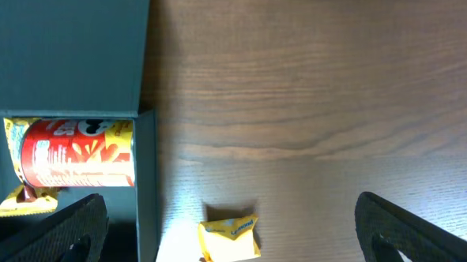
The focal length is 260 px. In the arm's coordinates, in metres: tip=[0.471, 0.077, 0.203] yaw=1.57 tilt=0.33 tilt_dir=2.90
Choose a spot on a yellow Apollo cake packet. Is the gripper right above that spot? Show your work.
Yellow Apollo cake packet: pixel (227, 243)
Where the gripper would land: (212, 129)
Offset right in the image ≈ 0.017 m
Offset up in the image ≈ -0.130 m
Image right, in the arm's axes = (cos(yaw), sin(yaw)) = (cos(1.57), sin(1.57)) = (0.001, 1.000)
Image up, in the arm's axes = (-sin(yaw), cos(yaw)) = (-1.000, 0.001)
Move = offset right * image right + offset up * image up = 0.017 * (0.001, 1.000) + (-0.130) * (-1.000, 0.001) = (0.130, 0.017) m
Target = tip + move = (0.471, 0.077) + (0.130, 0.017) = (0.601, 0.094) m
Length of the move = sqrt(0.130^2 + 0.017^2) = 0.131 m
Lined up (within 0.02 m)? 0.131 >= 0.02, so no
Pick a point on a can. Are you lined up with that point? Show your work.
Can: pixel (75, 151)
Where the gripper would land: (212, 129)
Offset right in the image ≈ -0.124 m
Offset up in the image ≈ -0.010 m
Image right, in the arm's axes = (cos(yaw), sin(yaw)) = (cos(1.57), sin(1.57)) = (0.001, 1.000)
Image up, in the arm's axes = (-sin(yaw), cos(yaw)) = (-1.000, 0.001)
Move = offset right * image right + offset up * image up = -0.124 * (0.001, 1.000) + (-0.010) * (-1.000, 0.001) = (0.010, -0.124) m
Target = tip + move = (0.471, 0.077) + (0.010, -0.124) = (0.481, -0.047) m
Length of the move = sqrt(0.010^2 + (-0.124)^2) = 0.124 m
Lined up (within 0.02 m)? 0.124 >= 0.02, so no
